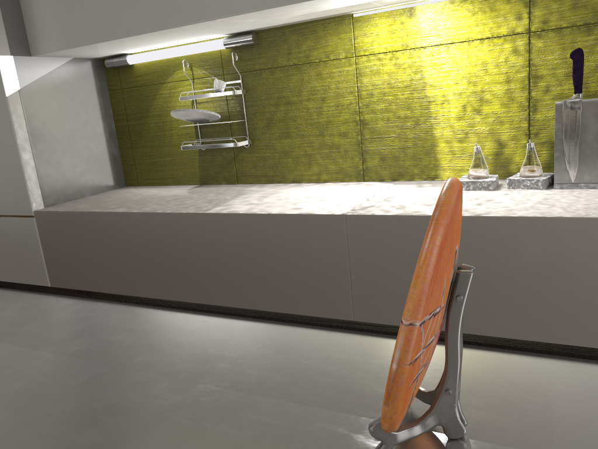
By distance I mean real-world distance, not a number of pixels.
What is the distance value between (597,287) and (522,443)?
88 cm

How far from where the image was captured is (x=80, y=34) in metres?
1.75

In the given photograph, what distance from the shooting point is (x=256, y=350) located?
21.8 inches

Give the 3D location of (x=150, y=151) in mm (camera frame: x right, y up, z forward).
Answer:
(-623, 309, 2181)

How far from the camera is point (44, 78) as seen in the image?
1.93 metres

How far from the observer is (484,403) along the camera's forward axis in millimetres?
422

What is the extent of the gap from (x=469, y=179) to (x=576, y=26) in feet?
1.60

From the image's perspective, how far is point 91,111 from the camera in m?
2.13

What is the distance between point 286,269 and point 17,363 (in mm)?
923

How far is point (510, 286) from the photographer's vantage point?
3.91 ft

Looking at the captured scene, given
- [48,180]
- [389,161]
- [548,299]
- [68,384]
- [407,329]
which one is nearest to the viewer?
[407,329]

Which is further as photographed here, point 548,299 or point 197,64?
point 197,64

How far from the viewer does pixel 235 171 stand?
2.01 metres

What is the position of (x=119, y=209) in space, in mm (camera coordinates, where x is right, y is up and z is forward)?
(-609, 52, 1756)

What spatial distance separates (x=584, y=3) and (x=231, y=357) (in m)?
1.38

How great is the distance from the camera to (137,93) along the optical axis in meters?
2.14

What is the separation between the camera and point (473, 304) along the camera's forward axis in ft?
4.07

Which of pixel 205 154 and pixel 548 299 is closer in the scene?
pixel 548 299

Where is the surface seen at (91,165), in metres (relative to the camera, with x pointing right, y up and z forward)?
(-0.85, 0.24, 2.13)

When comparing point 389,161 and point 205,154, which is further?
point 205,154

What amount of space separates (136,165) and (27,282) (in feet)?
2.09

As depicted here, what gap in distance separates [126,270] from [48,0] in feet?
3.16

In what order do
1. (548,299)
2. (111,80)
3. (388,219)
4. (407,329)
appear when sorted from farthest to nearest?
(111,80)
(388,219)
(548,299)
(407,329)
